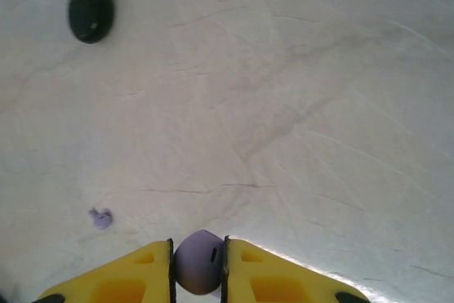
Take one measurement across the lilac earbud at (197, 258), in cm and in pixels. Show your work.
Real size ≈ 1.6 cm
Endpoints: (196, 294), (199, 230)
Size in pixels = √((199 - 196)² + (294 - 230)²) = 64 px
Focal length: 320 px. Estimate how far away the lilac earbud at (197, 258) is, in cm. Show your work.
Depth = focal length × real size / size in pixels = 320 × 1.6 / 64 = 8.0 cm
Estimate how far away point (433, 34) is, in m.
0.138
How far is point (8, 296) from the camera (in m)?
0.501
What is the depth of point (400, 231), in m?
0.154
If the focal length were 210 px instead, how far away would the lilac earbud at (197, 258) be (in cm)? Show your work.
Depth = focal length × real size / size in pixels = 210 × 1.6 / 64 = 5.2 cm
